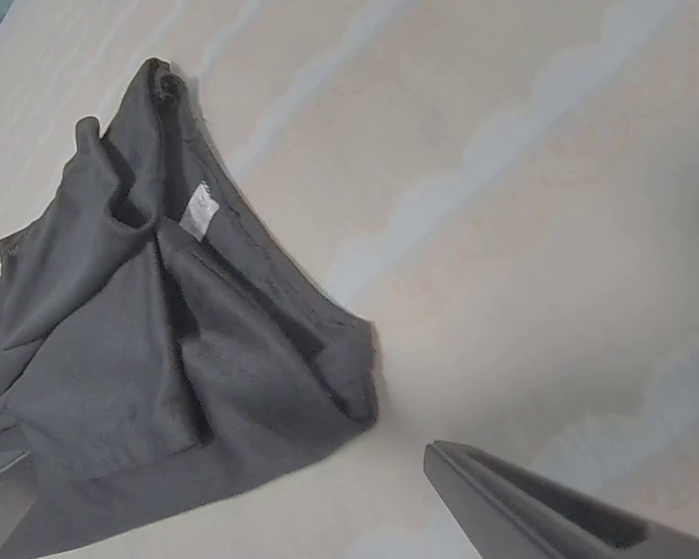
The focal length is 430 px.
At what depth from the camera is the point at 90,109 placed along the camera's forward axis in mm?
267

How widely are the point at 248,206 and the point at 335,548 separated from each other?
4.79 inches

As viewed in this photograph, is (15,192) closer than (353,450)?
No

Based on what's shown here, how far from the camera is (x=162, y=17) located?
0.241m

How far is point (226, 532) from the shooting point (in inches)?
5.25

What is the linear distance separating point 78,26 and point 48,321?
351 millimetres

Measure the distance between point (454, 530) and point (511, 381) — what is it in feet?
0.129

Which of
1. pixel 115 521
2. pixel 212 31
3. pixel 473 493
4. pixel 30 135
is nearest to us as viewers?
pixel 473 493

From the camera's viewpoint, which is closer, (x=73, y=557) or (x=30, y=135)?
(x=73, y=557)

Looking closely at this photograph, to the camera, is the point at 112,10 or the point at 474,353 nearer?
the point at 474,353

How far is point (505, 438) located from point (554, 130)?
0.079 m

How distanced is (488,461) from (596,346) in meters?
0.039

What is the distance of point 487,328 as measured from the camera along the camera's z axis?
0.113m

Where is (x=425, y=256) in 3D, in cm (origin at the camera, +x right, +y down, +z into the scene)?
(2.2, -0.6, 12.5)

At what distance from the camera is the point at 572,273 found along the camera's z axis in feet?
0.346

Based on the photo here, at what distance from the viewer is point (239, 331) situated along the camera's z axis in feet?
0.455

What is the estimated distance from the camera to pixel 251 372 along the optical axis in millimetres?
132

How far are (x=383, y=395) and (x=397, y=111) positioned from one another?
0.088 m

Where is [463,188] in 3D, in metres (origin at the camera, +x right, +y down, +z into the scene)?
(0.033, -0.025, 0.124)

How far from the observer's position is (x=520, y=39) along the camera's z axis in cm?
12.2

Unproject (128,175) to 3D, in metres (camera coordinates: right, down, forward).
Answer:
(-0.106, -0.051, 0.187)

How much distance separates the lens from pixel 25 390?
194 mm

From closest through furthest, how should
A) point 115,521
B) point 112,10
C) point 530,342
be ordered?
point 530,342 → point 115,521 → point 112,10
